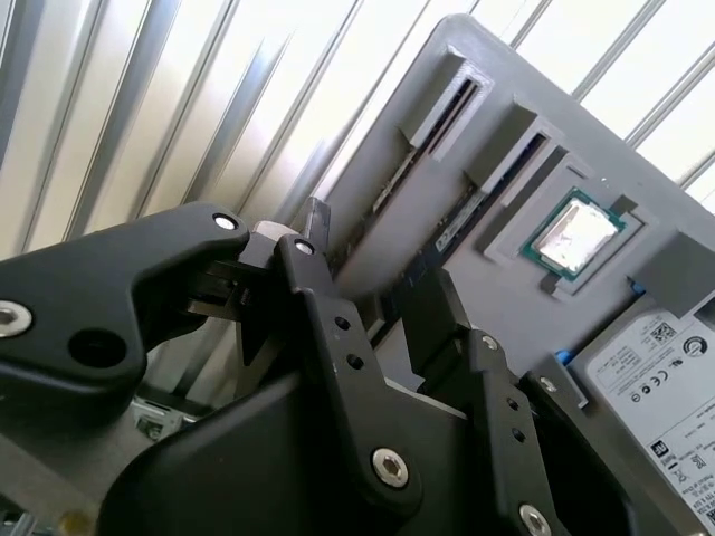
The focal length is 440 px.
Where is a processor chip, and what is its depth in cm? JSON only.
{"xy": [579, 228], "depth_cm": 20.3}
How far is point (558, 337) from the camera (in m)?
0.25
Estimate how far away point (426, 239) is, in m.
0.21
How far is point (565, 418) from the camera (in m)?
0.10
